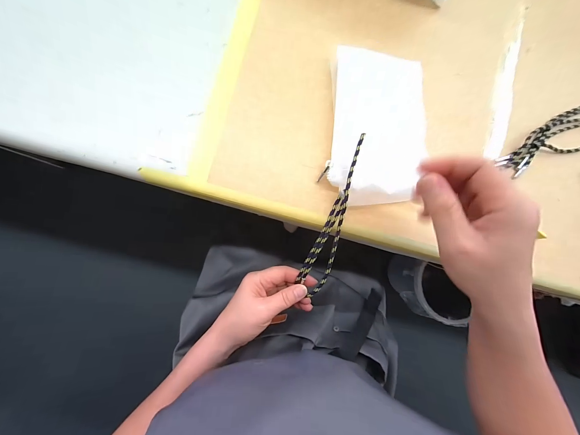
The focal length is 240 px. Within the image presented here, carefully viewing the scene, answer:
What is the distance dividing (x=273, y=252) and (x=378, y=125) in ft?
0.98

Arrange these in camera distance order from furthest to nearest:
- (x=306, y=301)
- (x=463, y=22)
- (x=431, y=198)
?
(x=463, y=22), (x=306, y=301), (x=431, y=198)

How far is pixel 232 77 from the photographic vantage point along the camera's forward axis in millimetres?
307

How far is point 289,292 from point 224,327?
0.285 feet

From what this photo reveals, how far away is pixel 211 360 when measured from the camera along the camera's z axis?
28.6cm

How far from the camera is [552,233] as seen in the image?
13.68 inches

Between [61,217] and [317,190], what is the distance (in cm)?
124.8

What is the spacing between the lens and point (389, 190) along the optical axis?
0.29m

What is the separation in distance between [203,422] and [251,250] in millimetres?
289

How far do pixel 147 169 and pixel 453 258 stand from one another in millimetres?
322

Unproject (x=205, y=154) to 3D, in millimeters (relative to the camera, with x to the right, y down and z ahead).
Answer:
(-102, -76, 292)

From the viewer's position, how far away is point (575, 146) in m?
0.36

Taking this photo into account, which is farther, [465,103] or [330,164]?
[465,103]

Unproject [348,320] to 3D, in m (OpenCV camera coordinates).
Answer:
(0.093, 0.164, 0.390)

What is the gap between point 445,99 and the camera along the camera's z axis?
35.6 centimetres

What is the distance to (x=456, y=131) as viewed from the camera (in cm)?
34.9

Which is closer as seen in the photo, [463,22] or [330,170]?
[330,170]

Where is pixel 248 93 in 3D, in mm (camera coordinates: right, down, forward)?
(-52, -157, 309)

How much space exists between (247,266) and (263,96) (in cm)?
29.0

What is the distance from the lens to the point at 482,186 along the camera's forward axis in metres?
0.19

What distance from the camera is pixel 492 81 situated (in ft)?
1.19

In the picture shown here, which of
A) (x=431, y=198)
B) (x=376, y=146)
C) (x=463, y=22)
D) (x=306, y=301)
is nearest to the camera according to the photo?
(x=431, y=198)
